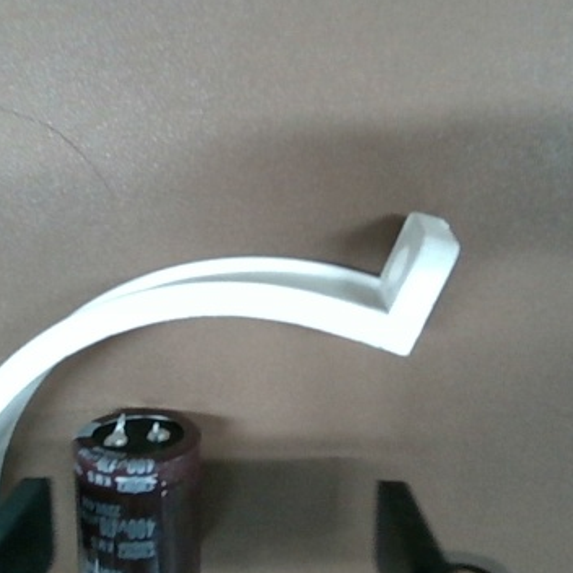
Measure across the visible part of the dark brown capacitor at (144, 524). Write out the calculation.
Actual span ≈ 2.7 cm
Opposite edges: (78, 524), (201, 524)
Span in the image = 201 - 78 = 123 px
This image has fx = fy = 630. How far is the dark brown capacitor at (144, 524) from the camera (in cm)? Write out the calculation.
Distance = focal length × actual span / span in the image = 630 × 2.7 / 123 = 13.8 cm
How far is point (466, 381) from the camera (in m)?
0.155
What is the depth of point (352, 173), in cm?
14.8
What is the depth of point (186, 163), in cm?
15.1
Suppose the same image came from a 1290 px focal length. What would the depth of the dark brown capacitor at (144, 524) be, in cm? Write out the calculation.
Distance = focal length × actual span / span in the image = 1290 × 2.7 / 123 = 28.3 cm
